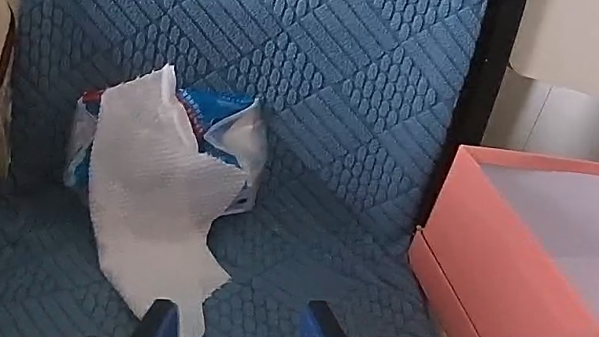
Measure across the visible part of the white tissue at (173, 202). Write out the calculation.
True size ≈ 10.3 cm
Edges: (88, 188), (224, 211)
Apparent size = √((224 - 88)² + (211 - 188)²) = 138 px
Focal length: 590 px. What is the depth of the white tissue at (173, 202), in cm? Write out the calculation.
Depth = focal length · true size / apparent size = 590 · 10.3 / 138 = 44.0 cm
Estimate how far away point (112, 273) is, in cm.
41.4
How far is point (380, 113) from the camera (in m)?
0.463
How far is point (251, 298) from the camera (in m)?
0.430
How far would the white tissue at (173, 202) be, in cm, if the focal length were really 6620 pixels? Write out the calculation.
Depth = focal length · true size / apparent size = 6620 · 10.3 / 138 = 494.1 cm
